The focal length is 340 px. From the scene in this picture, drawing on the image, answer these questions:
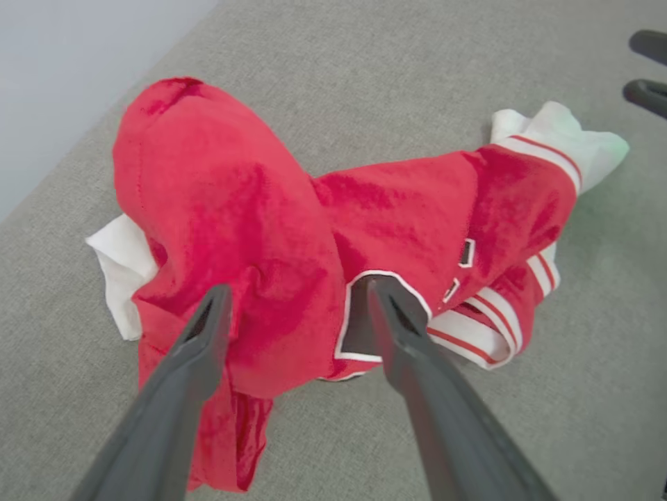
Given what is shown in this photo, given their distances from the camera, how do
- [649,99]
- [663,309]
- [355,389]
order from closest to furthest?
[355,389] → [649,99] → [663,309]

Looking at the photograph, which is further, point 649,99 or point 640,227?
point 640,227

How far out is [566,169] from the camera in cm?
21.0

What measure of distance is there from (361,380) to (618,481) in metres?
0.187

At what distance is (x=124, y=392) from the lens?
18.9 cm

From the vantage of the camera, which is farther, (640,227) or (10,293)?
(640,227)

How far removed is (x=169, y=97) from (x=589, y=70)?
14.23 inches

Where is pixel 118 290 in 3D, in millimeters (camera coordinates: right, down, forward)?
(-131, 24, 195)

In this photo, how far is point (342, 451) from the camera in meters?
0.191

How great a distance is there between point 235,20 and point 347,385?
335 millimetres

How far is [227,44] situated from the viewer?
0.997ft

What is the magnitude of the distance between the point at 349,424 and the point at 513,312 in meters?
0.114

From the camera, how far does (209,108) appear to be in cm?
16.6

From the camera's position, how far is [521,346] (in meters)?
0.202

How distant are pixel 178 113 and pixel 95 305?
0.140m

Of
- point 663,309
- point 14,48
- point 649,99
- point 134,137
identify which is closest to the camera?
point 134,137

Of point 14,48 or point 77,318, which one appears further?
point 14,48

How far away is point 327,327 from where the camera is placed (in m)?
0.147

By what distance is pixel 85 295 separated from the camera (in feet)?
0.689

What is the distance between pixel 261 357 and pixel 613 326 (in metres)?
0.252

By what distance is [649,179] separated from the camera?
0.975 feet

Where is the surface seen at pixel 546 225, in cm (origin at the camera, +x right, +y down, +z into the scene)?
(11.8, -1.4, 19.9)

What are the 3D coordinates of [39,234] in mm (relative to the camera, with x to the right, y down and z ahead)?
(-215, -12, 229)
